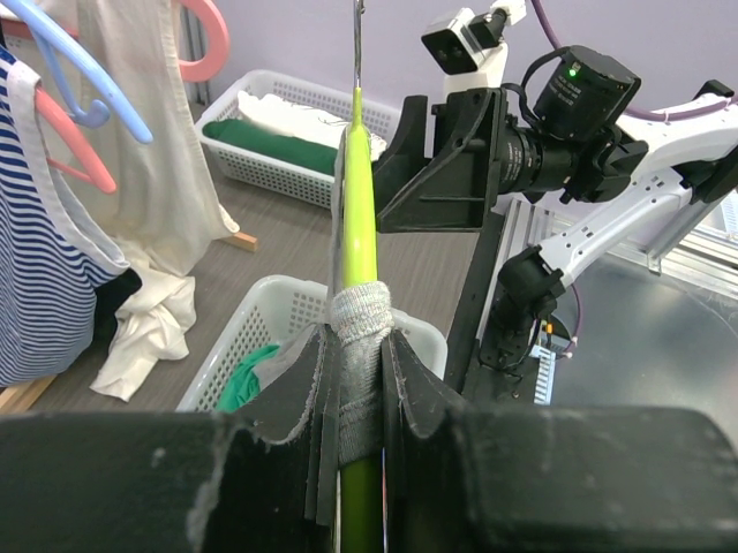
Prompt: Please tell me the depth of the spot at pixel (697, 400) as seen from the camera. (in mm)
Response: 703 mm

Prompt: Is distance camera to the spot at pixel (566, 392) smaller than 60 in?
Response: yes

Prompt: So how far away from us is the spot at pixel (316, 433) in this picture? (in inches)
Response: 2.6 in

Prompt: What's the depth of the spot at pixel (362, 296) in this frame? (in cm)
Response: 13.6 cm

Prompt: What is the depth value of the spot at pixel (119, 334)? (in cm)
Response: 57.6 cm

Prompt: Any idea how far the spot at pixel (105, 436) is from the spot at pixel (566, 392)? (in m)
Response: 0.736 m

